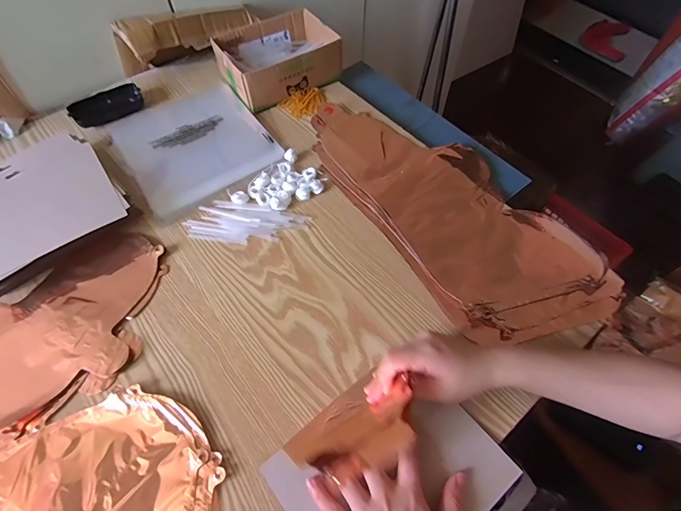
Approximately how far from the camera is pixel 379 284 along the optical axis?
1.589ft

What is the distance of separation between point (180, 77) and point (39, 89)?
0.998 feet

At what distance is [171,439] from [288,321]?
0.166 meters

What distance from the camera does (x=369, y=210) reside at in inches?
21.25

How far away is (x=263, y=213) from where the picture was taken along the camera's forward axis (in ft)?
1.737

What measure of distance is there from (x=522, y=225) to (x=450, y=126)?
0.826ft

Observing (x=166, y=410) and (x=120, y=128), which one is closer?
(x=166, y=410)

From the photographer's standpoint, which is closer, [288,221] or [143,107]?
[288,221]

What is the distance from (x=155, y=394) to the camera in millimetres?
406

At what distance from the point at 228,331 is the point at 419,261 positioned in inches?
9.88

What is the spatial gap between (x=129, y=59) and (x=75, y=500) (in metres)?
0.662

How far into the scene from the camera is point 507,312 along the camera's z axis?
0.464m

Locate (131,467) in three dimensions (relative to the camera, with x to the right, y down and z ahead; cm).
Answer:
(-20.1, 20.4, 37.2)

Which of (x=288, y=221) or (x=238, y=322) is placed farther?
(x=288, y=221)

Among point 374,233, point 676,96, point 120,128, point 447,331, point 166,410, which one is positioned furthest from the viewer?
point 676,96

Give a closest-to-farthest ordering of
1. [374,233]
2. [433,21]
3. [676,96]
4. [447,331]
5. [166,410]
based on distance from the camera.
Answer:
1. [166,410]
2. [447,331]
3. [374,233]
4. [433,21]
5. [676,96]

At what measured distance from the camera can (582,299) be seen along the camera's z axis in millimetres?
479

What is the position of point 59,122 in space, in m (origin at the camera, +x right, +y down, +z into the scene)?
(-0.457, -0.216, 0.628)

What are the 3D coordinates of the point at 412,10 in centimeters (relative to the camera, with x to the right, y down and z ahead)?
(20.8, -70.5, 111.0)

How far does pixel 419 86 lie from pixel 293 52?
71.0cm

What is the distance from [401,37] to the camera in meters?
1.182

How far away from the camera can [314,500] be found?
358mm

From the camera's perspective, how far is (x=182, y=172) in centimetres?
57.2
